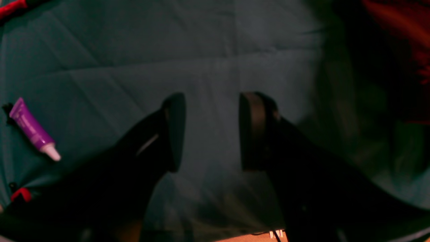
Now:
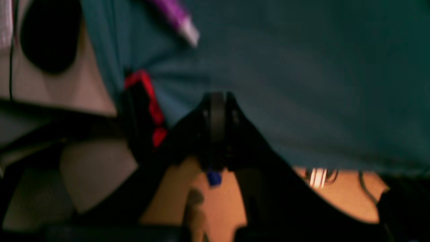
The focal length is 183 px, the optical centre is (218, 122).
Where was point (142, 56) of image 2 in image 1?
[20, 171]
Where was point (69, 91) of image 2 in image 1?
out of view
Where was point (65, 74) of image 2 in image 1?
out of view
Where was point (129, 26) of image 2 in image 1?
[7, 146]
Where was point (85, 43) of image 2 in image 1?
out of view
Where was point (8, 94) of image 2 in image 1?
out of view
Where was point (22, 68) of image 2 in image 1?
out of view
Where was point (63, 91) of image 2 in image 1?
out of view
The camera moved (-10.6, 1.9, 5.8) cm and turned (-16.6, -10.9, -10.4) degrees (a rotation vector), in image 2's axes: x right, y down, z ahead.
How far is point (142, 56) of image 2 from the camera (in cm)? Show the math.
In image 1: (20, 171)
Lens distortion: too large to triangulate
Depth by eye ≈ 18.5 cm
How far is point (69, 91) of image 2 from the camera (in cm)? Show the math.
In image 1: out of view, so can't triangulate
Depth by eye ≈ 23.2 cm
